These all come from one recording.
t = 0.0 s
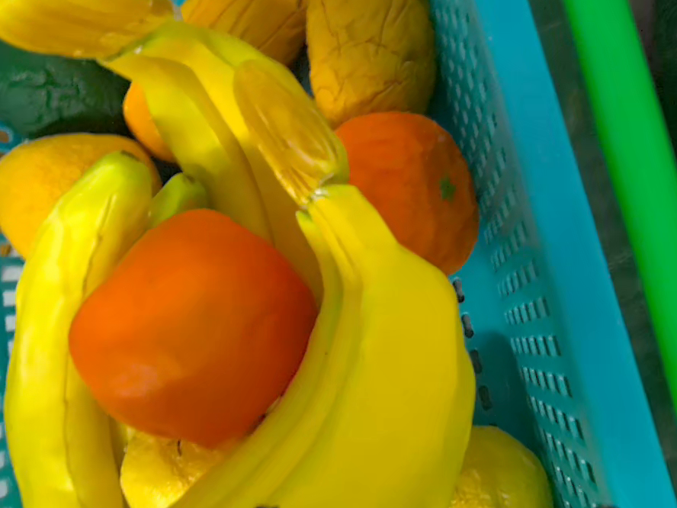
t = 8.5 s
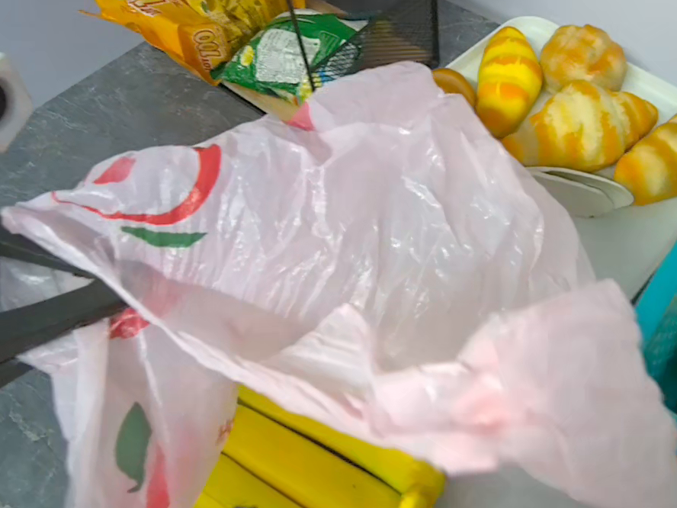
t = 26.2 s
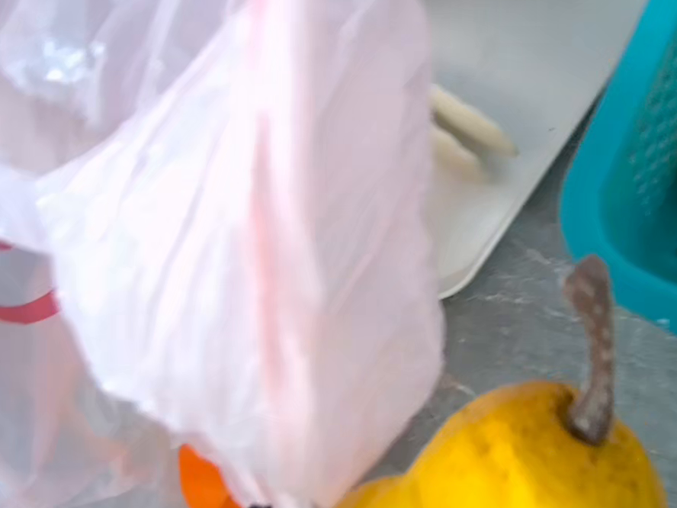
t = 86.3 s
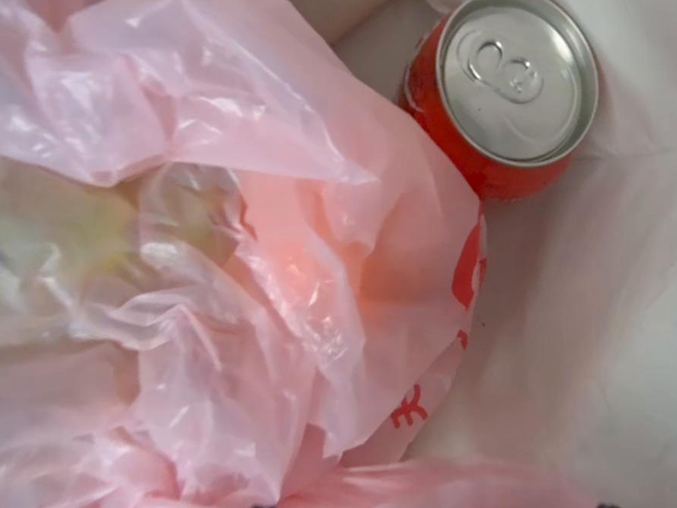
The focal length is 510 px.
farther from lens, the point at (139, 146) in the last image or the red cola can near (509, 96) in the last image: the red cola can near (509, 96) in the last image
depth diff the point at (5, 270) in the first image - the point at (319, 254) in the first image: 4.9in
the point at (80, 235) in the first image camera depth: 8.2in
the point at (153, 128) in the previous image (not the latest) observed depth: 2.7in
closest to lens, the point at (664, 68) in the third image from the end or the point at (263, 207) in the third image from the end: the point at (263, 207) in the third image from the end
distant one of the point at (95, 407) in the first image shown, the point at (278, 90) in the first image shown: the point at (95, 407) in the first image shown
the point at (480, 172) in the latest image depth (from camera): 6.2in
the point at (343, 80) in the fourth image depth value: 4.8in
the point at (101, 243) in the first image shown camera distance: 8.2in
